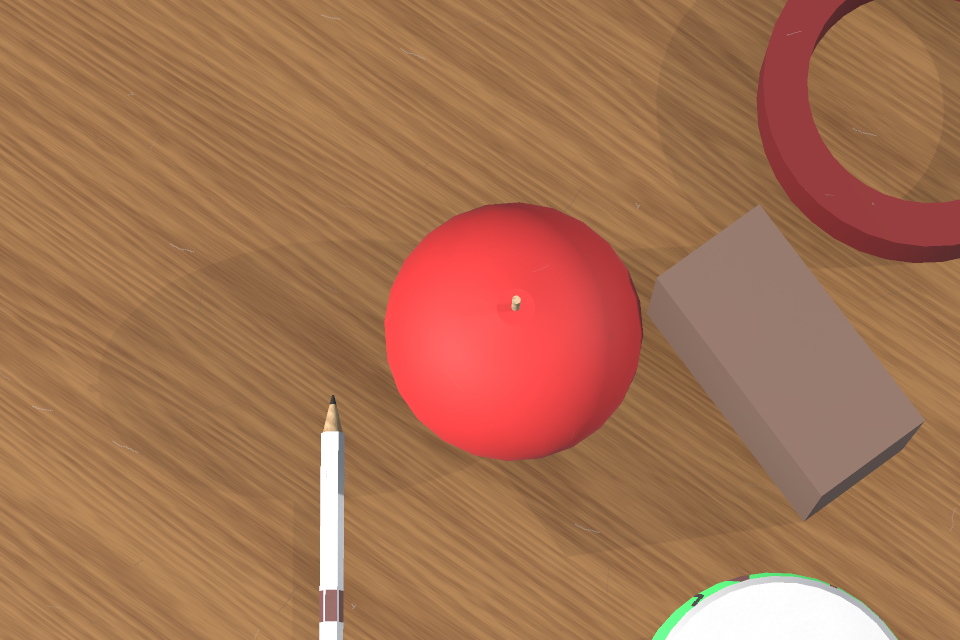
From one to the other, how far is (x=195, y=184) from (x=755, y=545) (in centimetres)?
21.3

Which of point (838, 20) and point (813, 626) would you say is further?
point (838, 20)

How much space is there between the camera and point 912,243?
1.073 meters

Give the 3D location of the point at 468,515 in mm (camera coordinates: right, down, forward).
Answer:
(-4, 62, 1079)

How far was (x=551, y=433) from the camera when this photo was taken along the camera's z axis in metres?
1.032

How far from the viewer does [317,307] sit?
1.092 meters

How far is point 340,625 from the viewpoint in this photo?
106.7 cm

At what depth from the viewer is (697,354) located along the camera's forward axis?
1.060 metres

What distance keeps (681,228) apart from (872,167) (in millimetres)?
65

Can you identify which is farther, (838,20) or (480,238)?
(838,20)

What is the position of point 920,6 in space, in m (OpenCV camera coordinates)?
(0.143, -0.102, 1.114)

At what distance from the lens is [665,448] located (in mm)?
1084

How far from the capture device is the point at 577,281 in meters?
1.024

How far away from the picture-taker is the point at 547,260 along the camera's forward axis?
102.4cm

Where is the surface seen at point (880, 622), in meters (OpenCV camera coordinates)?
(0.109, 0.082, 0.931)

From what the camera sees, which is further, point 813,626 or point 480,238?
point 480,238

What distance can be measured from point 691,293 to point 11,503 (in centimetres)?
22.5

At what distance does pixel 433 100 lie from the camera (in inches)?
43.56

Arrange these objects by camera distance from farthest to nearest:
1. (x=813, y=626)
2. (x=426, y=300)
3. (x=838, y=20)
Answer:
1. (x=838, y=20)
2. (x=426, y=300)
3. (x=813, y=626)

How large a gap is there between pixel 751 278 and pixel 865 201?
5.8cm

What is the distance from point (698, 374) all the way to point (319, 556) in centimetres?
13.2

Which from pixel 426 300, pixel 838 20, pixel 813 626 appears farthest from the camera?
pixel 838 20

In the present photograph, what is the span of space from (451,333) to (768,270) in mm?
100
